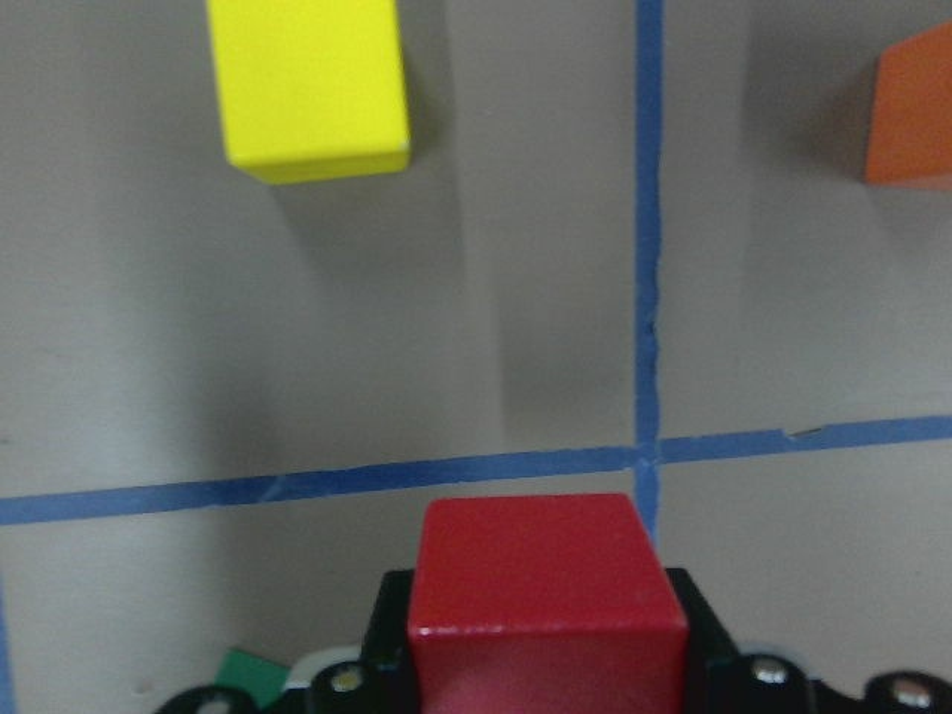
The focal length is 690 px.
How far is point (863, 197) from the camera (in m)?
0.26
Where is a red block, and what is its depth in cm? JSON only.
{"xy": [546, 613], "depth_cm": 12.6}
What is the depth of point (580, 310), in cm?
25.3
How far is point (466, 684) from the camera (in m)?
0.13
